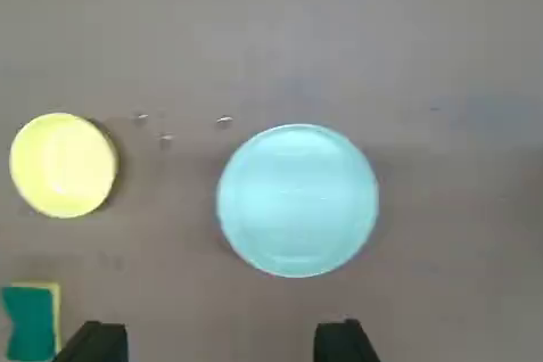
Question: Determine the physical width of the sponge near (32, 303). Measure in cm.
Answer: 6.0

